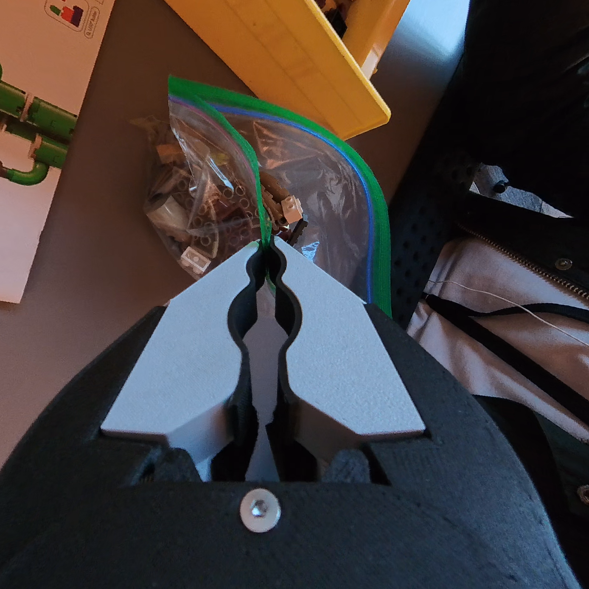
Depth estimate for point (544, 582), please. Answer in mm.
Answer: 52mm.
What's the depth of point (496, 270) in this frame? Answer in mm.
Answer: 370mm, roughly.
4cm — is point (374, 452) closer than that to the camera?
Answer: nope
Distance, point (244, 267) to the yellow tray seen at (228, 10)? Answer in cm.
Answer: Around 15.3cm, point to point.
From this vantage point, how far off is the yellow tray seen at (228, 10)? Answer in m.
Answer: Depth: 0.168m.
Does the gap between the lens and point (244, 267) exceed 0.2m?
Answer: nope
